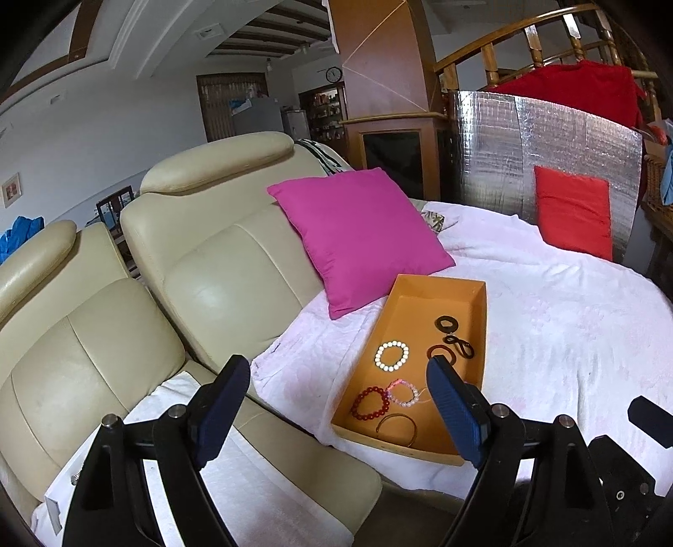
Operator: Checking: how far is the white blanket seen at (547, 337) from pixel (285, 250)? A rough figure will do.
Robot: 629 millimetres
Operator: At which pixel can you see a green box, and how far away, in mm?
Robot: Not in the image
